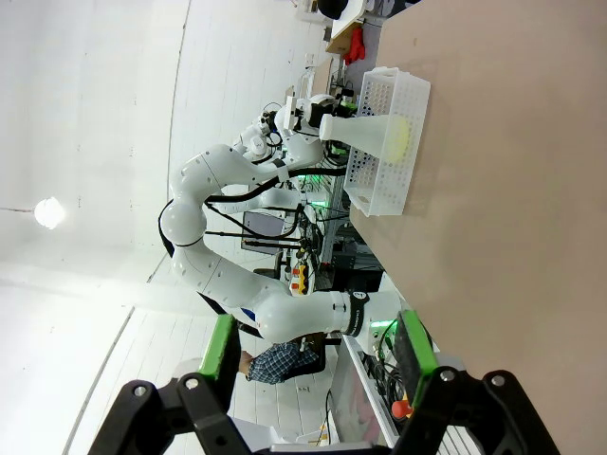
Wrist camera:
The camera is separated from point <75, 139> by 3696 millimetres.
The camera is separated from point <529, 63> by 319 millimetres.
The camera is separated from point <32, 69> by 3169 millimetres.
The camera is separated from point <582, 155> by 253 millimetres.
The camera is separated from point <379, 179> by 628 millimetres.
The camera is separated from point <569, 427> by 217 millimetres.
